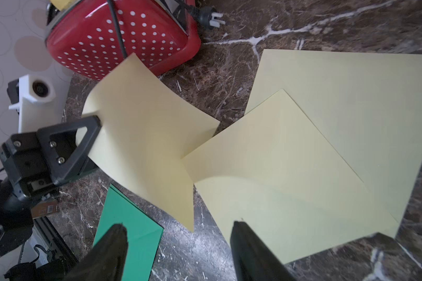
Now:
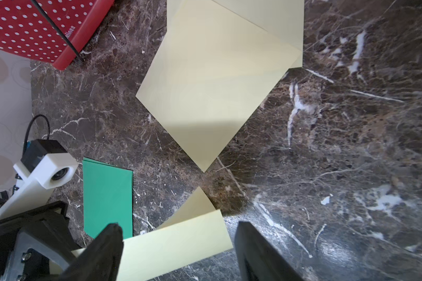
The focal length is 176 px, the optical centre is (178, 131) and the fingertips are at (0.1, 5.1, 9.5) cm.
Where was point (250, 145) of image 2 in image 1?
[308, 279]
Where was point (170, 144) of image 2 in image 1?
[215, 228]
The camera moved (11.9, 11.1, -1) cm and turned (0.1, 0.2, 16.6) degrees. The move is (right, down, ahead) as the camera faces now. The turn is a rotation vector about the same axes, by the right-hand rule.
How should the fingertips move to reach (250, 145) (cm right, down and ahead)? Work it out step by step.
Same point in image 1: (308, 279)
Lens distortion: small
Without the rotation = (308, 279) rotated by (-0.1, -0.2, -16.6) degrees = (344, 236)
Parallax in x = 344 - 250 = 94 px
Pixels from centre = 344 - 178 = 166 px
Depth = (focal length * move right - pixels from centre * move ahead) / parallax = (176 * 11.9 - 166 * (-1)) / 94 = (2094.4 - (-166)) / 94 = 2260.4 / 94 = 24.0 cm
Right of the camera ≈ 9.7 cm
Down from the camera ≈ 1.7 cm
Offset = (right, down, depth) - fingertips = (9.7, 1.7, 24.0) - (0.1, 5.1, 9.5) = (9.6, -3.4, 14.5) cm
Between the fingers? no
